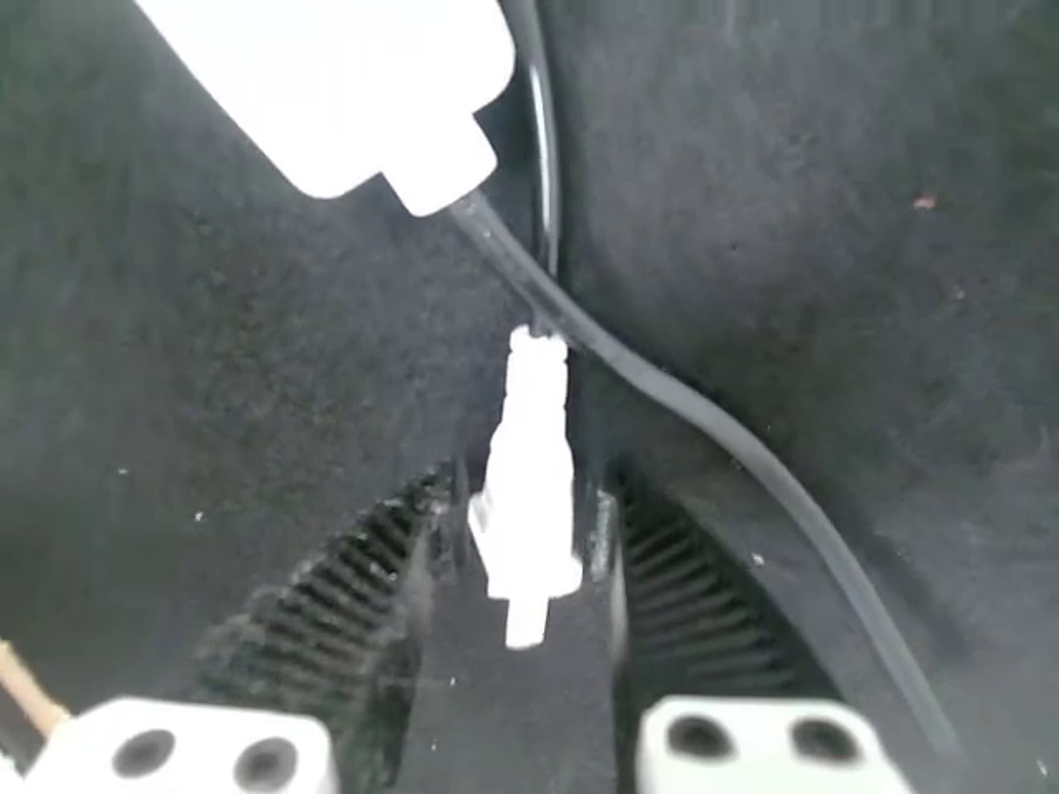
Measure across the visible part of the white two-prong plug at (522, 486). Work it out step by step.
Physical size ≈ 1.5 cm
Edge pixels: (481, 490), (572, 483)
Apparent size = √((572 - 481)² + (490 - 483)²) = 91 px
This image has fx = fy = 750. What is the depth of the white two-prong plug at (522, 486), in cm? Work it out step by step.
Distance = focal length × physical size / apparent size = 750 × 1.5 / 91 = 12.4 cm
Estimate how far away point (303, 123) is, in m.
0.083
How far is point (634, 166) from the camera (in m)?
0.100
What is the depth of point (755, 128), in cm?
9.7
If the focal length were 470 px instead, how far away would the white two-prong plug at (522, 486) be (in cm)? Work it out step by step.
Distance = focal length × physical size / apparent size = 470 × 1.5 / 91 = 7.7 cm
